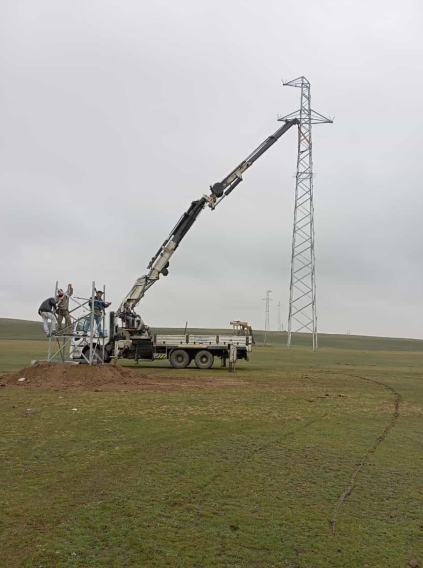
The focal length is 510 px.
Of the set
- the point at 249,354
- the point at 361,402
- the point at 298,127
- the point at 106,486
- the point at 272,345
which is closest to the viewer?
the point at 106,486

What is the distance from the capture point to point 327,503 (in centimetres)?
609

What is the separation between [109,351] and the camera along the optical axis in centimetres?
2506

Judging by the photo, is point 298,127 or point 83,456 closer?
point 83,456

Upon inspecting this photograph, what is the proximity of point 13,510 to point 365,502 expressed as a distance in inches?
160

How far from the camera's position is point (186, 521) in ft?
17.6

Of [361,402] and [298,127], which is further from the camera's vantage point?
[298,127]

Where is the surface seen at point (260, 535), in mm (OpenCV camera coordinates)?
(493, 2527, 5117)

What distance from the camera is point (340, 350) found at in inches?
2354

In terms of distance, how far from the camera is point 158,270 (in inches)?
1030

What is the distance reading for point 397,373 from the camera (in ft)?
81.7

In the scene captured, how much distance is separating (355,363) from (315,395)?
18161 millimetres

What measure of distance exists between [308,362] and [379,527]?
2657 cm

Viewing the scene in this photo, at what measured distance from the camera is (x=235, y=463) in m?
7.52

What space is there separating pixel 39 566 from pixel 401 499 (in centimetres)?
434

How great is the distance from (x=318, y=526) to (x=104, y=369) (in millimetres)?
13082

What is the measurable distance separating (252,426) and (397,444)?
274 centimetres

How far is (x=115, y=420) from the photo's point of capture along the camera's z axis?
1049cm

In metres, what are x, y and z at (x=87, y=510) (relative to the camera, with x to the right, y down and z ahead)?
(-1.36, 2.47, 5.56)

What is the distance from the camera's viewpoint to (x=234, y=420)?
424 inches

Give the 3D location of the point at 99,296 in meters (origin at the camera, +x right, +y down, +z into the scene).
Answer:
(-4.10, 0.44, 18.62)

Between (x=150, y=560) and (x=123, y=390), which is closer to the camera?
(x=150, y=560)

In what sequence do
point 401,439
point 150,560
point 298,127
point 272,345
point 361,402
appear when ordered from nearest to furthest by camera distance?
point 150,560
point 401,439
point 361,402
point 298,127
point 272,345
